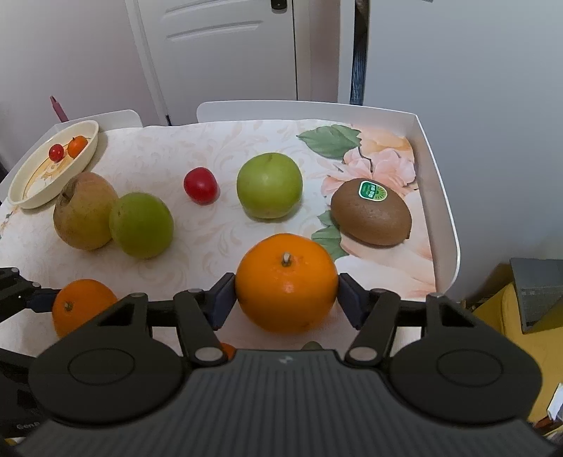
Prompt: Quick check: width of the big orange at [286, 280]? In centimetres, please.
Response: About 5.1 centimetres

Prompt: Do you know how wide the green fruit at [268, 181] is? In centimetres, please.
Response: About 5.1 centimetres

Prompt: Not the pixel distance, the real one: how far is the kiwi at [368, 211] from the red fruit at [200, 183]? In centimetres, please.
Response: About 14.3 centimetres

